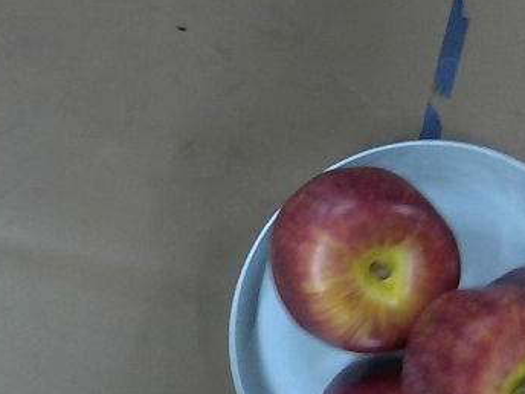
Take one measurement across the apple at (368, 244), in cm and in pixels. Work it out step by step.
True span ≈ 7.1 cm
Opposite edges: (297, 322), (418, 191)
Apparent span = √((418 − 297)² + (322 − 191)²) = 178 px
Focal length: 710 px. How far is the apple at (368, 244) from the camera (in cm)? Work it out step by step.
Depth = focal length × true span ÷ apparent span = 710 × 7.1 ÷ 178 = 28.3 cm
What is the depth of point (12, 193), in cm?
33.7
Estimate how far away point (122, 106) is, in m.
0.335
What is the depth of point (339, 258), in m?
0.271
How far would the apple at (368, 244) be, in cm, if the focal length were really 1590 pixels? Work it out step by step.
Depth = focal length × true span ÷ apparent span = 1590 × 7.1 ÷ 178 = 63.4 cm
